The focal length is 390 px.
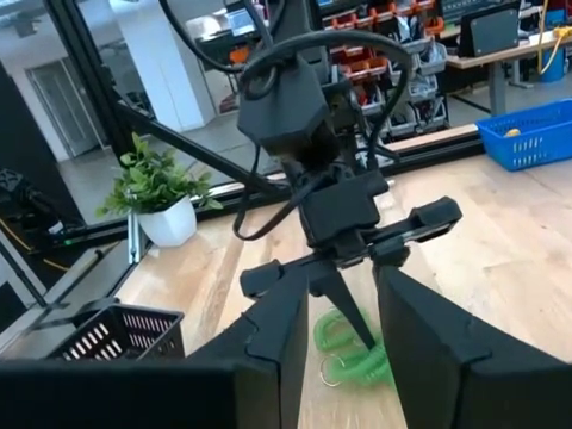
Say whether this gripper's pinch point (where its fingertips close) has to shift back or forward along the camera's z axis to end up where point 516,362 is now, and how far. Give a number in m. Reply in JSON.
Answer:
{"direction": "back", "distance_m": 0.053}

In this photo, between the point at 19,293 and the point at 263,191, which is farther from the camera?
the point at 19,293

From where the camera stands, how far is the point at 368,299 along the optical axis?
15.14 inches

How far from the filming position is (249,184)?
2.227 feet

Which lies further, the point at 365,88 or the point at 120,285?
the point at 365,88

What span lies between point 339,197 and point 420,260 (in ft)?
0.645

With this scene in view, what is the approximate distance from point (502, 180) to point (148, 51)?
503.2 cm

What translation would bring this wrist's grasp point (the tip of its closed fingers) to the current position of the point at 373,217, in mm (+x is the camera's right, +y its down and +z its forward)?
(45, -17, 153)

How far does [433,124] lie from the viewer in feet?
7.112

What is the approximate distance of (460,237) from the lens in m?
0.434

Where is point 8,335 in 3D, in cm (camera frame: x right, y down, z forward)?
(-157.9, 69.1, 225.1)

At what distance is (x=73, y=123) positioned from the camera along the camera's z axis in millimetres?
4278

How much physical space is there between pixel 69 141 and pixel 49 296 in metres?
2.304

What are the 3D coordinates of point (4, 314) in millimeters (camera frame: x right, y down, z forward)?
(-1645, 582, 2307)

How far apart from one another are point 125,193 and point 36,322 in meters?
2.243

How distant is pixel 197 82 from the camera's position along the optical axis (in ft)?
15.904

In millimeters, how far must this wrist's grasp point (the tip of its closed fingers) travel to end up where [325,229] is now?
160

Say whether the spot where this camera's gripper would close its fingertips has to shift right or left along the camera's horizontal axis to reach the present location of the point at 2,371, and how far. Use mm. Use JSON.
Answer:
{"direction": "left", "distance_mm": 41}

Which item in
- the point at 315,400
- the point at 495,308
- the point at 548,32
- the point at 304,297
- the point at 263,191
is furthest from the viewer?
the point at 548,32

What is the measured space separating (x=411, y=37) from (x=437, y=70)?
23.4 cm

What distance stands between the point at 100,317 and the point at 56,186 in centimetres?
275.8

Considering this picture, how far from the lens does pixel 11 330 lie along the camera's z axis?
7.489 ft

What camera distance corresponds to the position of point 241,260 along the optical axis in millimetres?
540

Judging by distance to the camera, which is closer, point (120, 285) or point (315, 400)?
point (315, 400)

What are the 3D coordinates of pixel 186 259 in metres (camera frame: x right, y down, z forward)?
(-0.150, 0.068, 0.591)

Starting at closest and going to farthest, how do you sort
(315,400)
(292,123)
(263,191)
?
(292,123)
(315,400)
(263,191)

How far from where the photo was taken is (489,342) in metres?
0.061
